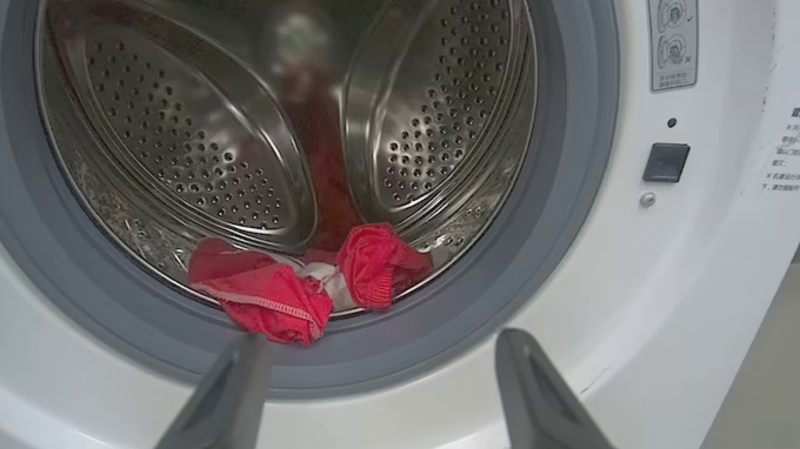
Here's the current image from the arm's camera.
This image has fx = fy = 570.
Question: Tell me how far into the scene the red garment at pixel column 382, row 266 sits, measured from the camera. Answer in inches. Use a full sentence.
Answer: The z-distance from the camera to the red garment at pixel column 382, row 266 is 16 in.

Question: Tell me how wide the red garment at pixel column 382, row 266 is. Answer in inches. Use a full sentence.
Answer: The width of the red garment at pixel column 382, row 266 is 2 in.

